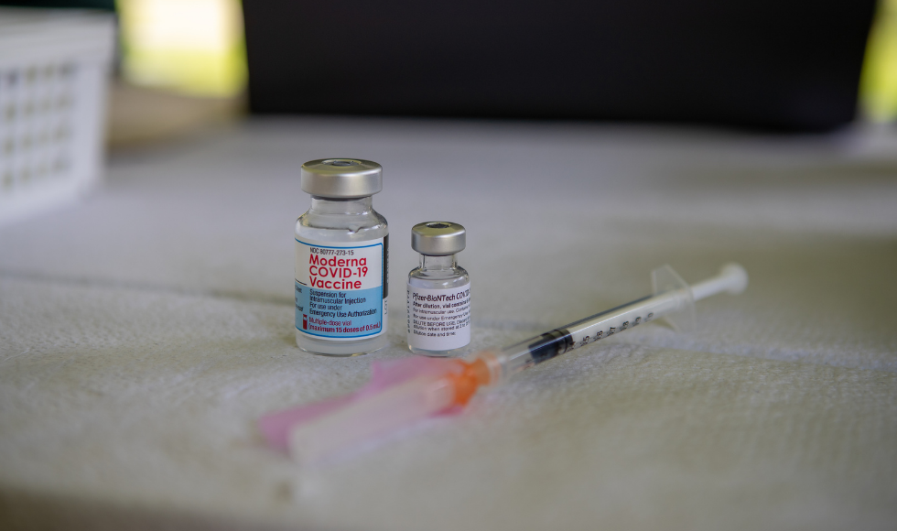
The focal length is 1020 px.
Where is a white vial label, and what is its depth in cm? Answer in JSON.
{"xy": [340, 288], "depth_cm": 25.8}
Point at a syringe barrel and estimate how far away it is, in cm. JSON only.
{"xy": [586, 331], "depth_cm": 27.4}
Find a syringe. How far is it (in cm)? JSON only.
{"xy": [472, 373], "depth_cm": 24.2}
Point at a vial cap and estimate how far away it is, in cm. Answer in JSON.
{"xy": [341, 178], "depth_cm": 25.4}
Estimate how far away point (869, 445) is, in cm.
23.1
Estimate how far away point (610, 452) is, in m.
0.225
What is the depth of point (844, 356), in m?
0.277
